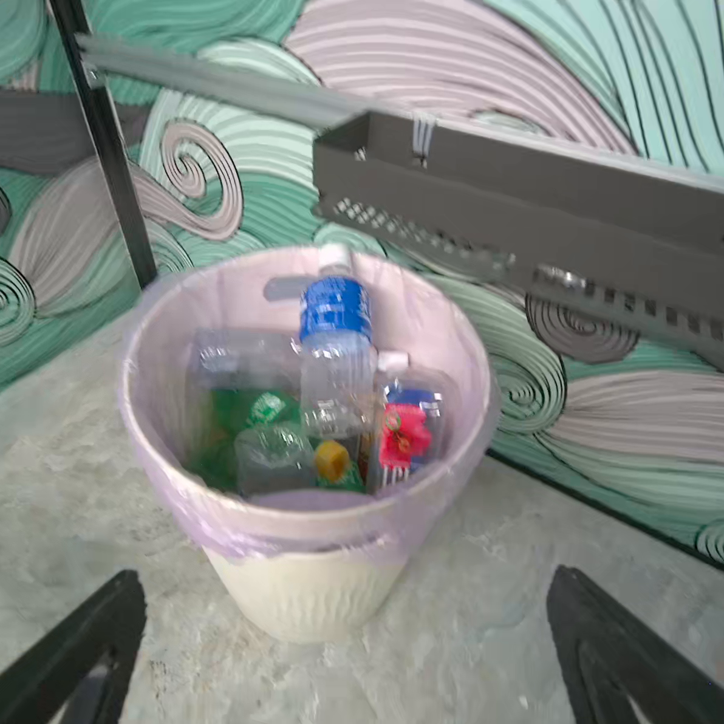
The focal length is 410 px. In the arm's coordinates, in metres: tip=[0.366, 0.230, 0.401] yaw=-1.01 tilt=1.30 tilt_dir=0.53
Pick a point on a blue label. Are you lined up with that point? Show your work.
Blue label: at (333, 299)
Where the gripper would land if lowered straight down: below the image
Gap right in the image ≈ 0.004 m
Gap up in the image ≈ 0.247 m
Image right, in the arm's axes = (cos(yaw), sin(yaw)) = (cos(-1.01), sin(-1.01)) = (0.532, -0.847)
Image up, in the arm's axes = (-sin(yaw), cos(yaw)) = (0.847, 0.532)
Move = gap right × image right + gap up × image up = 0.004 × (0.532, -0.847) + 0.247 × (0.847, 0.532) = (0.211, 0.128) m
Target = tip + move = (0.366, 0.230) + (0.211, 0.128) = (0.577, 0.358) m
Distance to move = √(0.211² + 0.128²) = 0.247 m
Lined up (within 0.02 m)? 0.247 ≥ 0.02, so no
